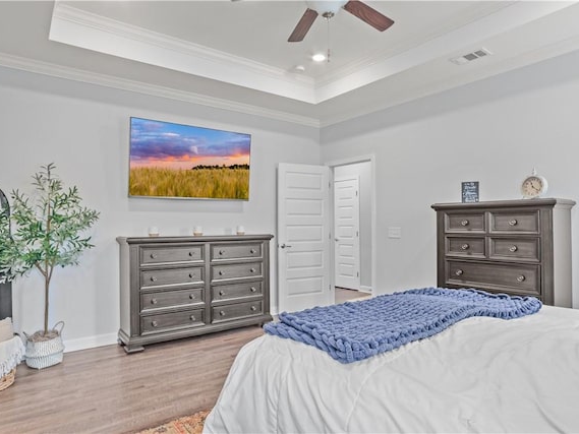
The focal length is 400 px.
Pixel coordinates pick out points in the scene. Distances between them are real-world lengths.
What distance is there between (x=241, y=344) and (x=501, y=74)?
3.54m

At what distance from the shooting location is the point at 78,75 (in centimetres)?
391

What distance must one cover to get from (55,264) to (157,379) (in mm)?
1397

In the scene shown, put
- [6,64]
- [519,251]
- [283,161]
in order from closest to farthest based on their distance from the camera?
[519,251]
[6,64]
[283,161]

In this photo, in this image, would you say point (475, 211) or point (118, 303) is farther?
point (118, 303)

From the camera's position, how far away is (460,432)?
990 millimetres

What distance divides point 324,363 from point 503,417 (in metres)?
0.56

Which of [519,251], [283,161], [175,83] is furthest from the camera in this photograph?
[283,161]

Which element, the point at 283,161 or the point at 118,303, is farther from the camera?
the point at 283,161

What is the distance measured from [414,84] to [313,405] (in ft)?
12.5

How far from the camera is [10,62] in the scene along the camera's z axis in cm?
359

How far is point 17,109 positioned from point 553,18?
4429 mm

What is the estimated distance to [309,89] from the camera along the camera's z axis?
4876 mm

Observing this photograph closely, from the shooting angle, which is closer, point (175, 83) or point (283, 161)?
point (175, 83)

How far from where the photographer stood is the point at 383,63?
13.4 ft

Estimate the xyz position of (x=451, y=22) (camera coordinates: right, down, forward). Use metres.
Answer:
(1.37, -1.64, 3.39)

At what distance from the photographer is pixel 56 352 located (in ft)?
11.2

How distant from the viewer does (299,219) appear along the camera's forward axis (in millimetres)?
5249

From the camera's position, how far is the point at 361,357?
1.30m

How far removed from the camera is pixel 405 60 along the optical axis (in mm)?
3873

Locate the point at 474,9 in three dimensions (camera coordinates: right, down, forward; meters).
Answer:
(1.47, -1.65, 3.19)

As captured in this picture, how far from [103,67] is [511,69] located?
3.77m

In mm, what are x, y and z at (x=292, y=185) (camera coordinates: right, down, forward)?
(40, -407, 5199)
